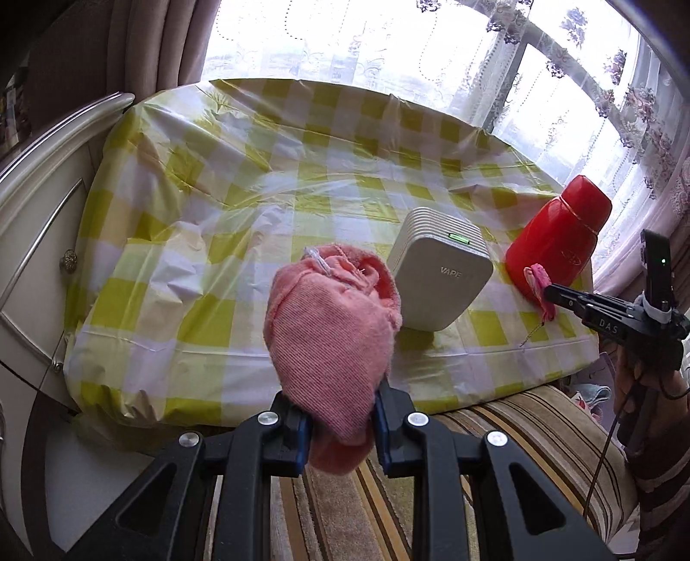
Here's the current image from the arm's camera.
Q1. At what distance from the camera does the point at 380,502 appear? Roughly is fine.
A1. About 156 millimetres.

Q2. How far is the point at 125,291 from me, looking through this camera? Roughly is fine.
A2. About 203 millimetres.

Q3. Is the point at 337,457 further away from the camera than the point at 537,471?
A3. Yes.

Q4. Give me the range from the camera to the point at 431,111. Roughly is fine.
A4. About 522 millimetres.

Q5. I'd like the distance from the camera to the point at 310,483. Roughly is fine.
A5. About 168 millimetres.

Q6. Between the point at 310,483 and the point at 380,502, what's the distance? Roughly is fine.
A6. About 56 millimetres.

